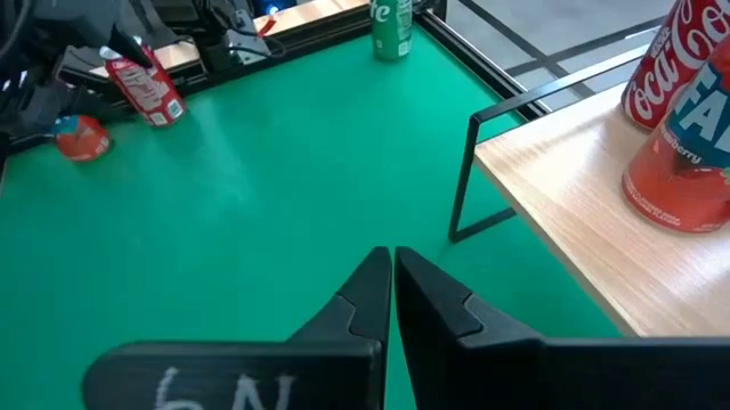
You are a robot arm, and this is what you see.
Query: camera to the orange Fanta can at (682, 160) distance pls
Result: about 207 mm
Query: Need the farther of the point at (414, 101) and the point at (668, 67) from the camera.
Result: the point at (414, 101)
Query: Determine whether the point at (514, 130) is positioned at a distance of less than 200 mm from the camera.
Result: no
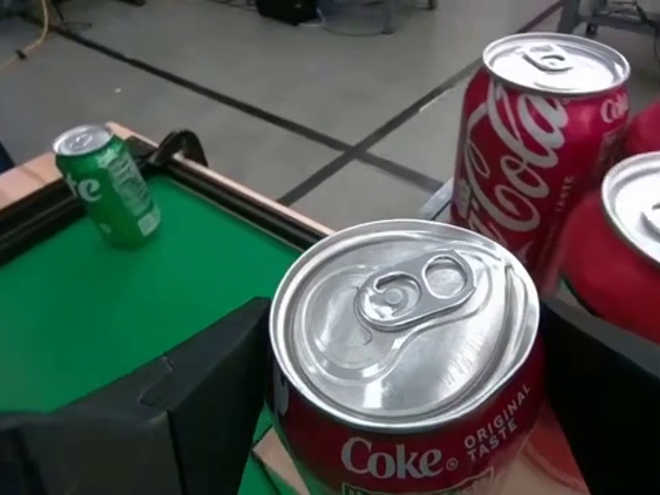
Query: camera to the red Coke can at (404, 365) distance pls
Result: about 84 mm
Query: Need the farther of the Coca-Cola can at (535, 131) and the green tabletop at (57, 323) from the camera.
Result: the green tabletop
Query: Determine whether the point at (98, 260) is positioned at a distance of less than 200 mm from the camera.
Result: no
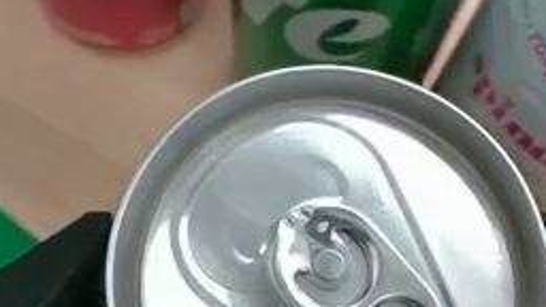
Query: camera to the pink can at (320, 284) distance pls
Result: about 87 mm
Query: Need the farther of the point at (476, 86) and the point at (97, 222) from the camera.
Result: the point at (476, 86)
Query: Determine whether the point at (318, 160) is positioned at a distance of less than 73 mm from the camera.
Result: no
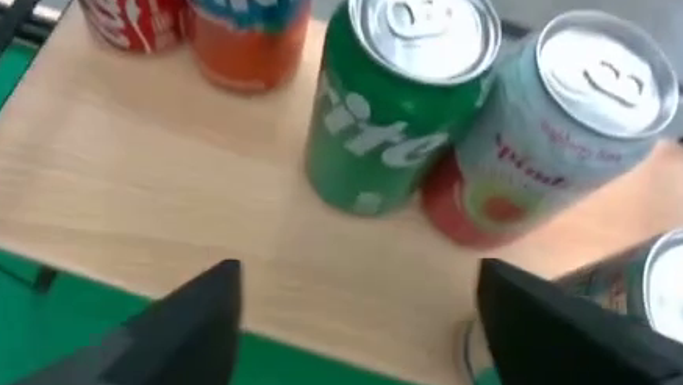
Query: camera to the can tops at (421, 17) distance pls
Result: about 177 mm
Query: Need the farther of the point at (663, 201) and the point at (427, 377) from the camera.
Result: the point at (663, 201)
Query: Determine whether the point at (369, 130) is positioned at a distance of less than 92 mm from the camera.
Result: no
